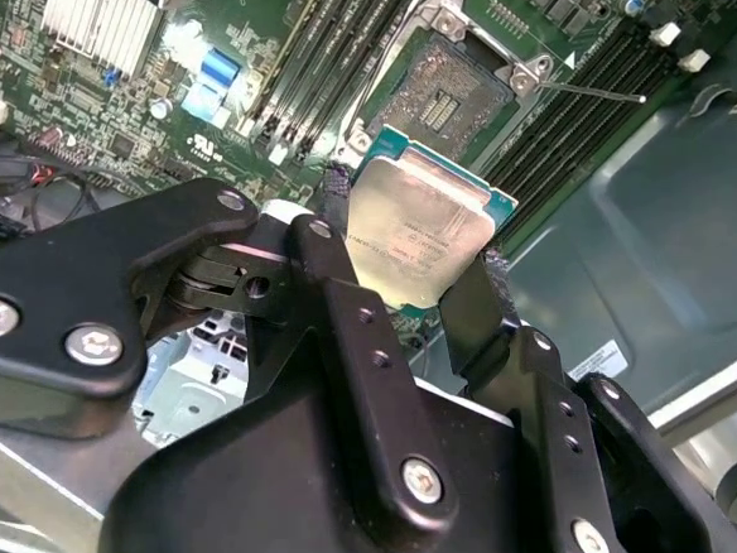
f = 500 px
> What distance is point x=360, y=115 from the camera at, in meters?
0.257 meters
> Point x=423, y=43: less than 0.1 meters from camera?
no
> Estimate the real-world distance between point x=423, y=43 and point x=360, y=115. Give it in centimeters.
4.6 centimeters
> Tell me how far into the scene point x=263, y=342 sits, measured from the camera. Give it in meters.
0.106 meters
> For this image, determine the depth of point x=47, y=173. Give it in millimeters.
278 millimeters
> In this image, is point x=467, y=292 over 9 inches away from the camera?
no
